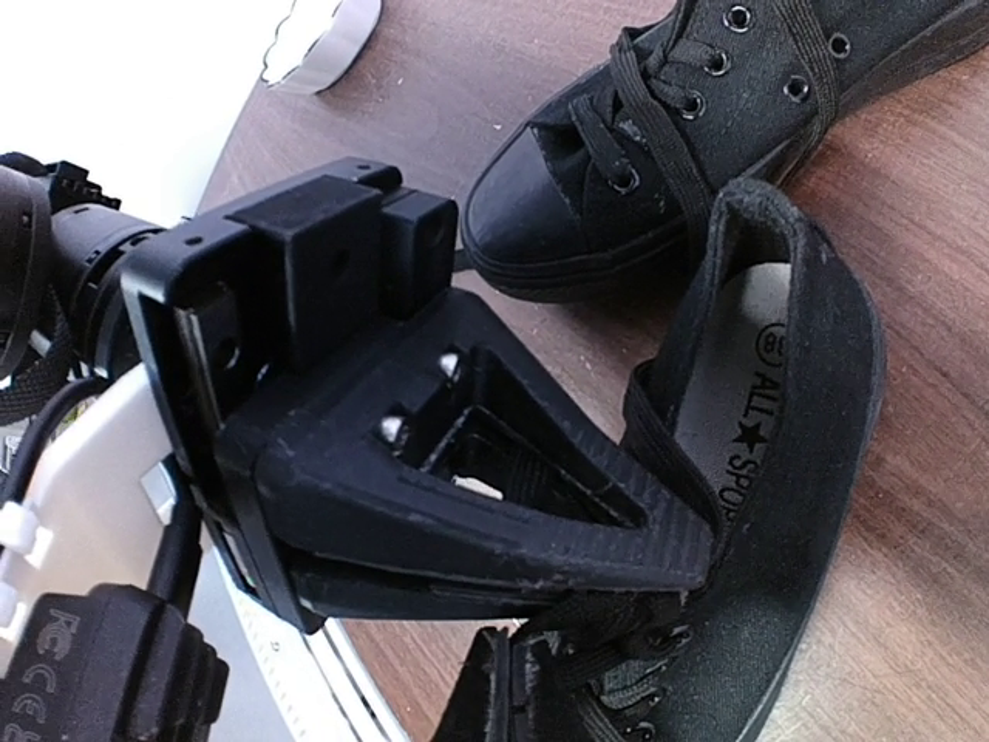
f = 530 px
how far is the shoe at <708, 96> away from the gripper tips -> The fingertips are 0.156 m from the shoe at <708, 96>.
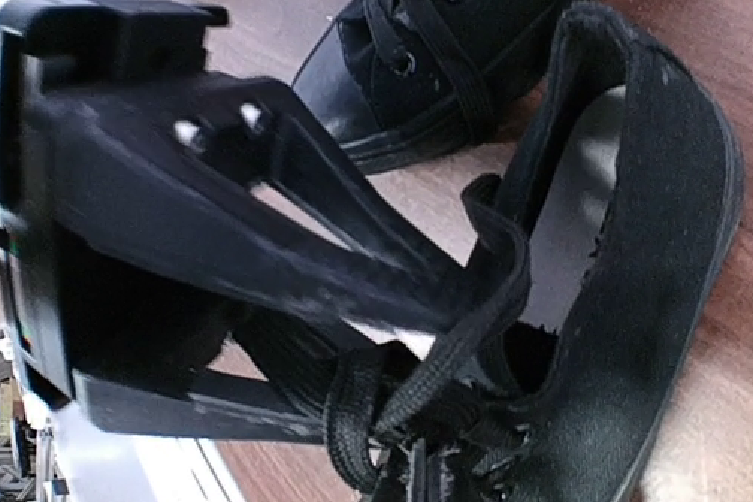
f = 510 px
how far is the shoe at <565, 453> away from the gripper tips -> The fingertips are 0.055 m from the shoe at <565, 453>.
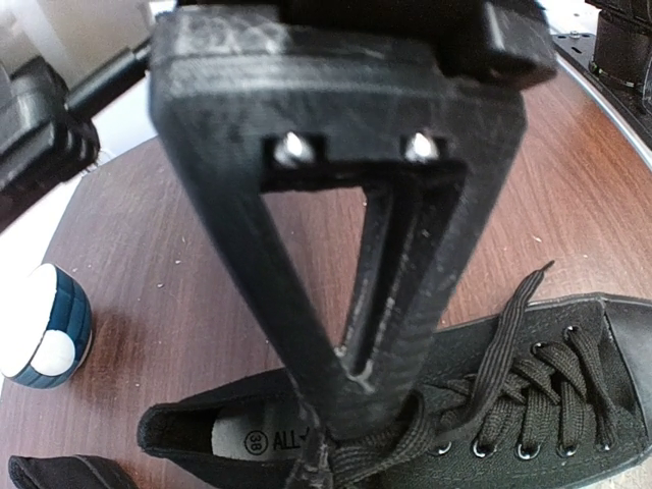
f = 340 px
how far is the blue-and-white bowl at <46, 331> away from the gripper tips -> The fingertips are 0.239 m from the blue-and-white bowl at <46, 331>.
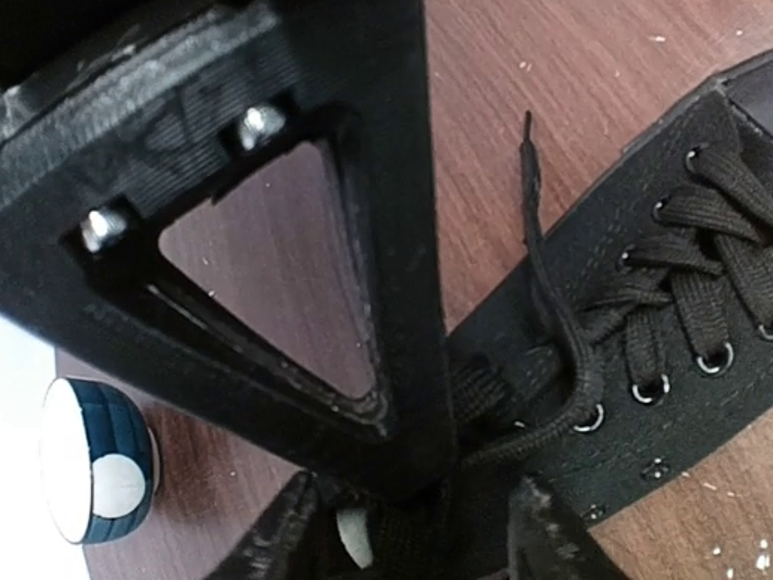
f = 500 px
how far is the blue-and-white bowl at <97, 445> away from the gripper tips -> The fingertips are 0.237 m from the blue-and-white bowl at <97, 445>.
